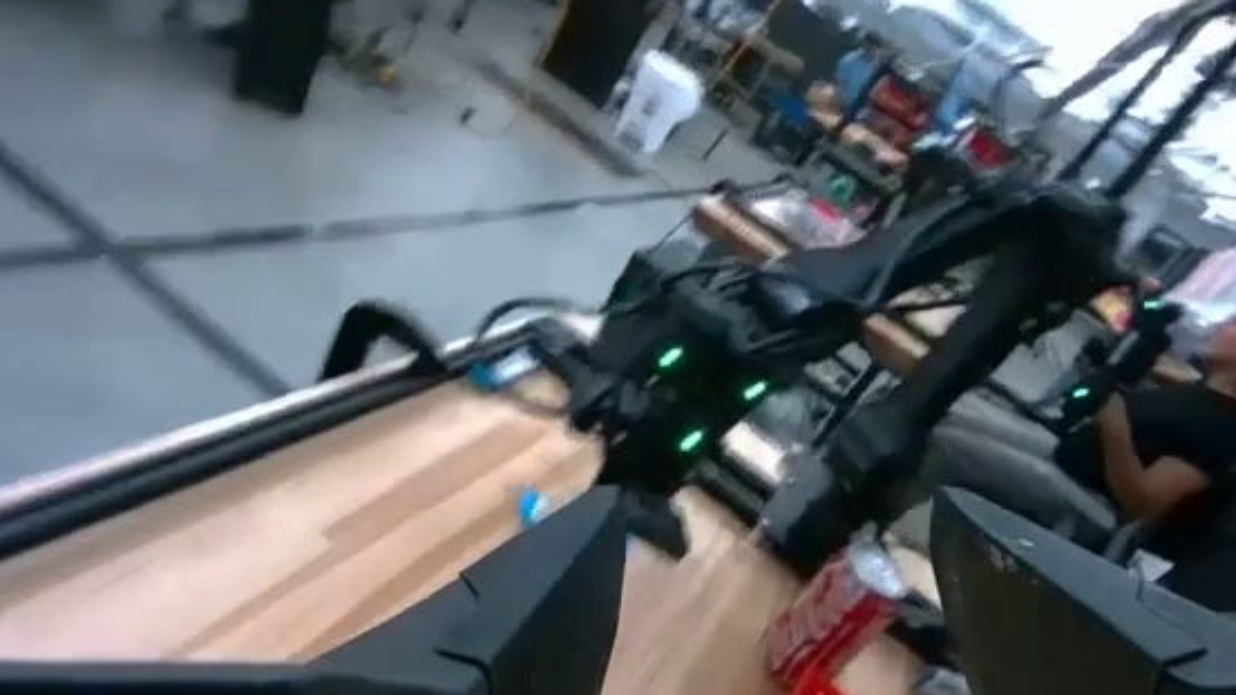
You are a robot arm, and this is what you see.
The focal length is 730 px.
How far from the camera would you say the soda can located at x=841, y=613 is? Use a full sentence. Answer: The soda can located at x=841, y=613 sits 53.9 centimeters from the camera.
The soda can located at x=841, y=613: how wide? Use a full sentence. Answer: The breadth of the soda can located at x=841, y=613 is about 6.3 centimeters.
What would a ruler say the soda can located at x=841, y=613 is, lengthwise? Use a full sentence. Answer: The true length of the soda can located at x=841, y=613, not its pixel size, is 13.2 centimeters.
